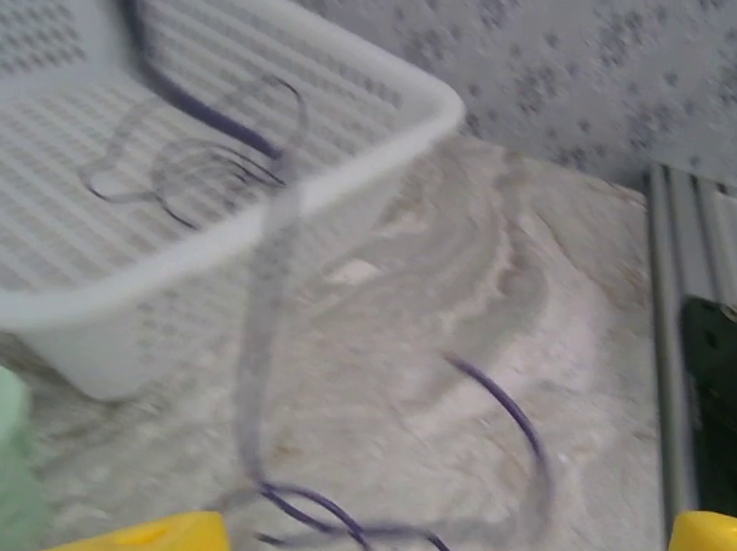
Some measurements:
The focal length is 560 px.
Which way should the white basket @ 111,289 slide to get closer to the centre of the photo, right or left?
right
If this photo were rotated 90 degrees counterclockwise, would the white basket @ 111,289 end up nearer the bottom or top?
bottom
